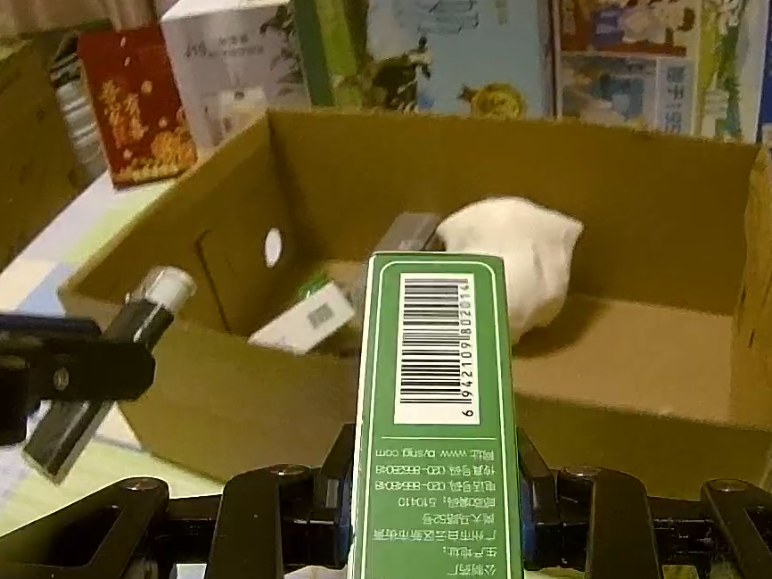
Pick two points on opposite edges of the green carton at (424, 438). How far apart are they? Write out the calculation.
Real span ≈ 2.6 cm
Endpoints: (357, 438), (516, 438)
Apparent span = 516 - 357 = 159 px
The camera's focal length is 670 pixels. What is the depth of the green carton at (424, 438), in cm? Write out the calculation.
Depth = focal length × real span / apparent span = 670 × 2.6 / 159 = 11.0 cm
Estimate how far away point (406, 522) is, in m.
0.10
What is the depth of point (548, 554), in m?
0.10
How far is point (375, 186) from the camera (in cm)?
46.1
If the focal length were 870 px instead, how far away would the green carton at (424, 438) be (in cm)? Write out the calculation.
Depth = focal length × real span / apparent span = 870 × 2.6 / 159 = 14.2 cm
